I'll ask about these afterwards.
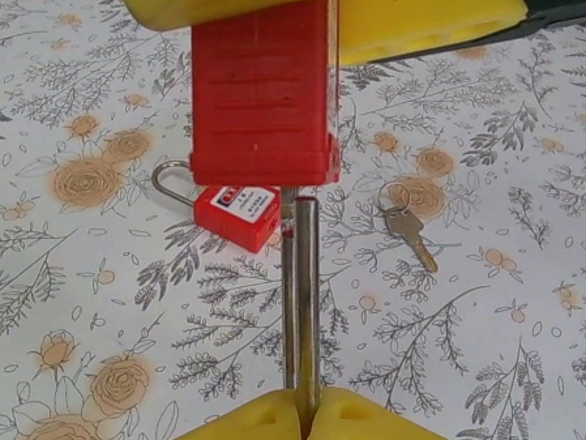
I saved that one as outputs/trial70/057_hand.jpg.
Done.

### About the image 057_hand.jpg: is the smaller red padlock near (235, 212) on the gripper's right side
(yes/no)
no

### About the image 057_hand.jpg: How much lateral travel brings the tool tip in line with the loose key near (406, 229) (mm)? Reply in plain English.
To line the gripper up with the loose key near (406, 229), it needs to move 69 mm to the right.

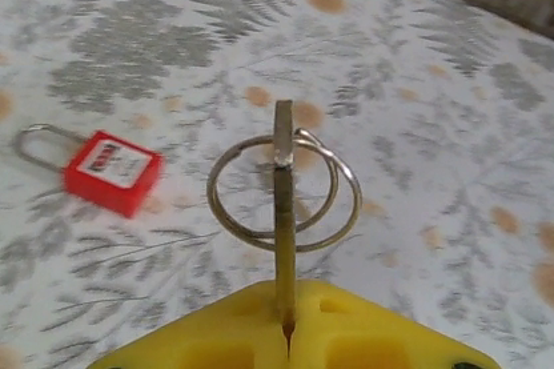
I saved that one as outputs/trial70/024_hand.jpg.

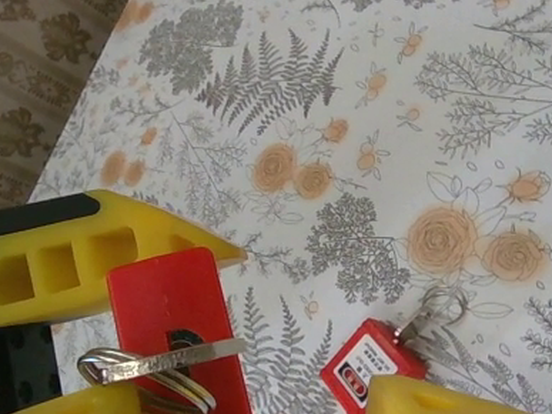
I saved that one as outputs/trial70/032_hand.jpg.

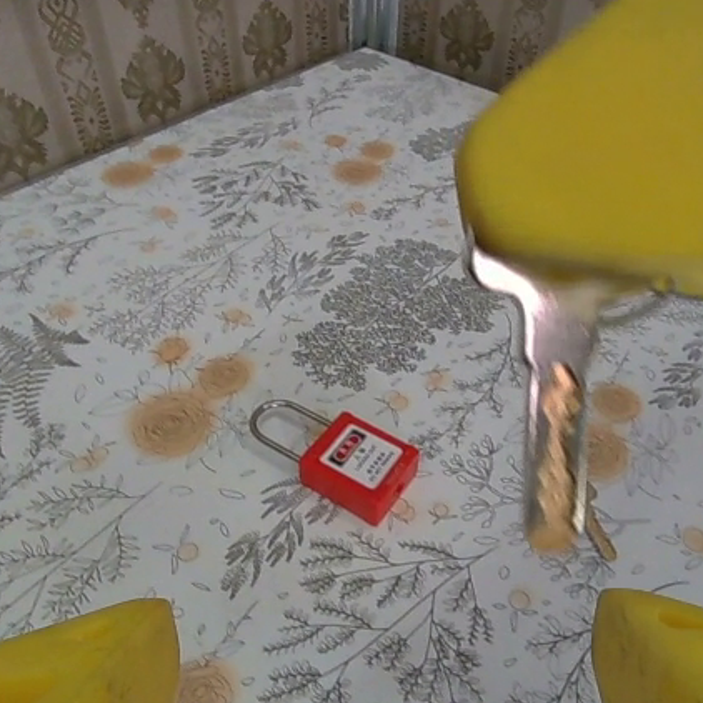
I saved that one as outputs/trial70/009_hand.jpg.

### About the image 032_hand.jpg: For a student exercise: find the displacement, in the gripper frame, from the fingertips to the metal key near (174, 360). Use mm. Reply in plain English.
Your fingertips get to the metal key near (174, 360) if you move the hand 13 mm to the left, 10 mm up and 0 mm back.

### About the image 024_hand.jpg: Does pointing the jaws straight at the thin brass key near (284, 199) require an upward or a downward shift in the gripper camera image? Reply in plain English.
For the fingers to point right at the thin brass key near (284, 199), the wrist-cam view says move up.

